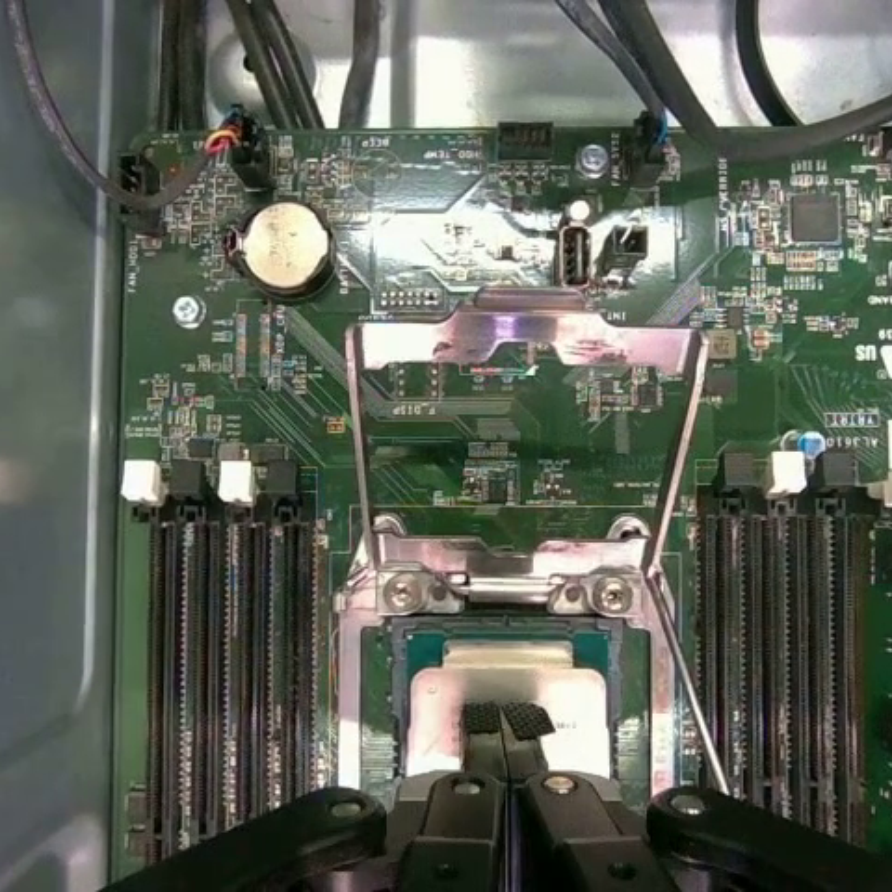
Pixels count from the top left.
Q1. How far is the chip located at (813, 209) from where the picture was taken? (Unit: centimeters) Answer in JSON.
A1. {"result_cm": 17.1}

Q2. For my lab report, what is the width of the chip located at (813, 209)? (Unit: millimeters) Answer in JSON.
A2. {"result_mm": 11}

